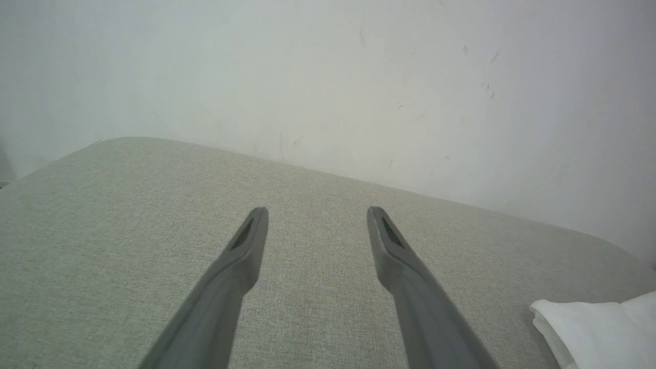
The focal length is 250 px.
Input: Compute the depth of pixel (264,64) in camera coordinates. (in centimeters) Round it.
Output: 51 cm from the camera.
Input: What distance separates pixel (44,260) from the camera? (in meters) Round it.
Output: Its depth is about 0.19 m.
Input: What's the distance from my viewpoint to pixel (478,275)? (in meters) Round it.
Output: Estimated at 0.28 m.
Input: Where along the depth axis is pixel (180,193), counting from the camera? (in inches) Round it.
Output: 12 in from the camera.
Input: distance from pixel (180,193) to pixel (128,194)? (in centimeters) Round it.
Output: Approximately 5 cm.
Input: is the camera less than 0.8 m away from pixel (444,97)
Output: Yes.
